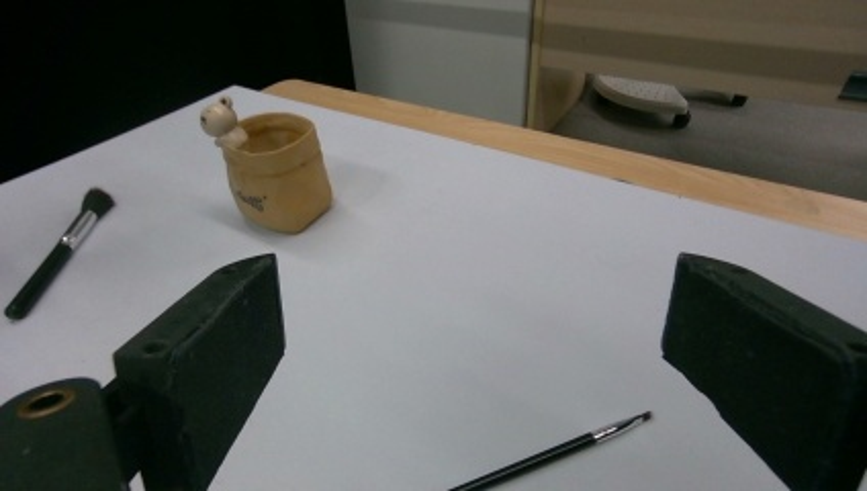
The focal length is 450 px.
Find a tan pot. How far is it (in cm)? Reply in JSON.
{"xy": [275, 166], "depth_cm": 33.0}
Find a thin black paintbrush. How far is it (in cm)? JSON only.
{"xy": [97, 203], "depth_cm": 41.0}
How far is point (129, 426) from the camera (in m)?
0.059
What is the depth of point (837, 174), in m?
1.425
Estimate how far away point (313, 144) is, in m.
0.346
